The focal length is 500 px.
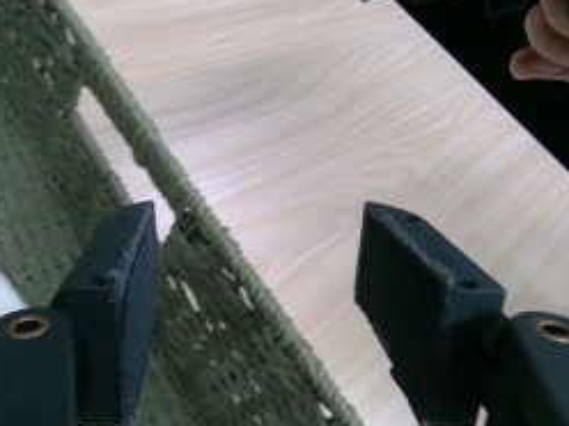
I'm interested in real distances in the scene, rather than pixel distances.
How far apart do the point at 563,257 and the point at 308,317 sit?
0.962ft

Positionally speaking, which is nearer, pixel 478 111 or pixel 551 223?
pixel 551 223

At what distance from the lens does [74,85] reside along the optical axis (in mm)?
211

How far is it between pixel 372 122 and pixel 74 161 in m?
0.297

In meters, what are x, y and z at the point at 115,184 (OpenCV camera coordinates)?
(-0.078, -0.013, 0.221)

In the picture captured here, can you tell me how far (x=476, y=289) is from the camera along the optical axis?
7.6 cm

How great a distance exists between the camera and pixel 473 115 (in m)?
0.561

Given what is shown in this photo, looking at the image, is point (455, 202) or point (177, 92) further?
point (455, 202)

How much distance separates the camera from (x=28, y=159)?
0.277 meters

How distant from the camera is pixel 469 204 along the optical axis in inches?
18.40

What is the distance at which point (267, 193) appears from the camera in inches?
14.17

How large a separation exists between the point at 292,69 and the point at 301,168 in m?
0.117

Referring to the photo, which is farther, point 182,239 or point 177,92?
point 177,92

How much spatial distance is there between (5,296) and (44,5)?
0.133m

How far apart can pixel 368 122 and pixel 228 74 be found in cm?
13.7

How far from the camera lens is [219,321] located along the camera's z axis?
193mm

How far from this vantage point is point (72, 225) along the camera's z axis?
0.268 m

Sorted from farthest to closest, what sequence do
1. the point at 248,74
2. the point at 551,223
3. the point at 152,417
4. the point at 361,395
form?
the point at 551,223 → the point at 248,74 → the point at 361,395 → the point at 152,417

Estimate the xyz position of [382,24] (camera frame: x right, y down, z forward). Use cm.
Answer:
(10.8, -21.5, 58.2)

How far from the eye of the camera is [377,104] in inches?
19.26

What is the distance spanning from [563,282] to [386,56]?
0.905 ft

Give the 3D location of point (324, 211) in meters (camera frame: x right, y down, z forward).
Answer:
(0.028, -0.001, 0.377)

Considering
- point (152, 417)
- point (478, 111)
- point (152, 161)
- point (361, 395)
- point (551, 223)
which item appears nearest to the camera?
point (152, 161)
